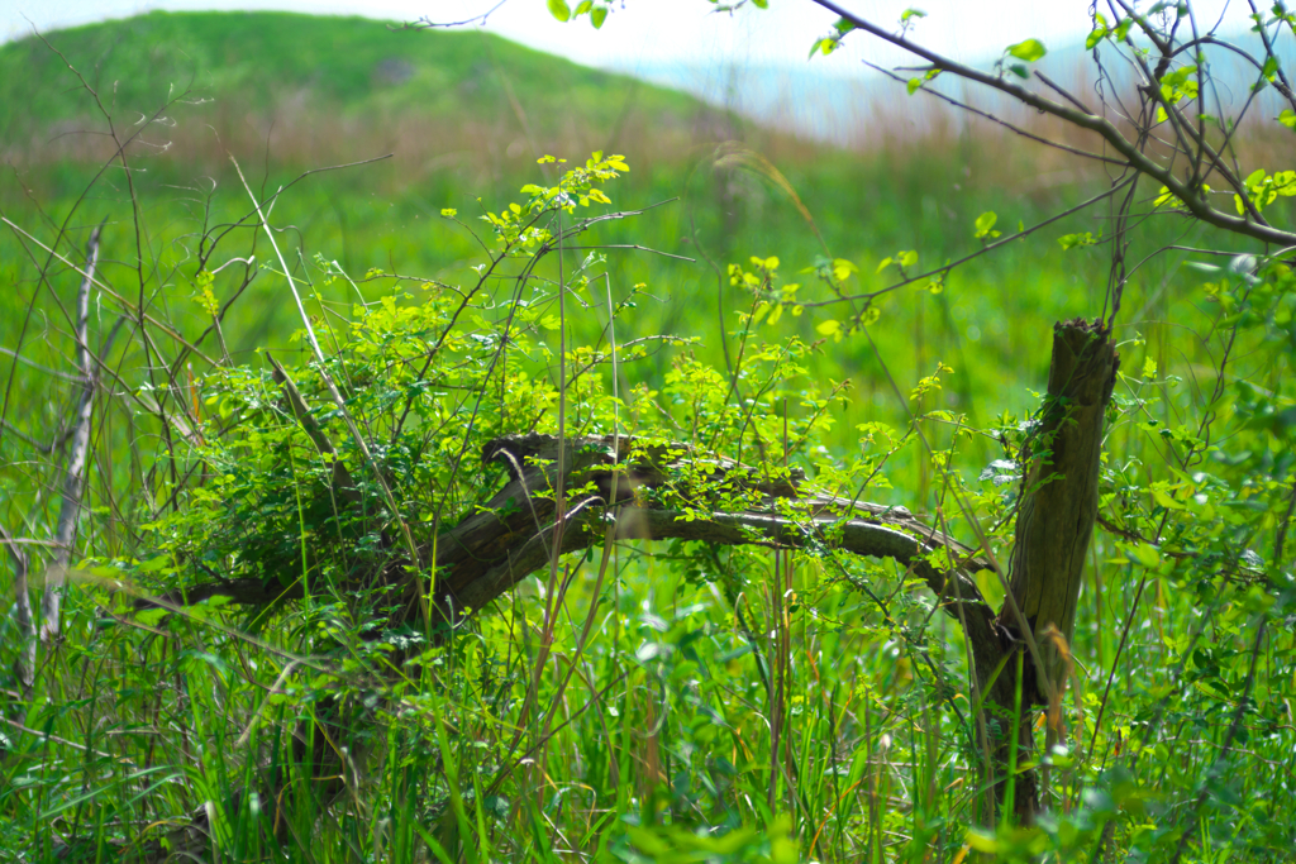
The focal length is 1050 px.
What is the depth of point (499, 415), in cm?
222.3
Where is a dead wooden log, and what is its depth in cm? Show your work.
Position in the image: (1056, 533)
Edges: (1016, 812), (1086, 323)
Span in pixels = sqrt((1086 - 1016)^2 + (812 - 323)^2) = 494 px
True span ≈ 95.0 cm
Distance from the camera = focal length * true span / span in pixels = 1050 * 95.0 / 494 = 201.9 cm
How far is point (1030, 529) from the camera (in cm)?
206.7
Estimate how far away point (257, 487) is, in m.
2.13
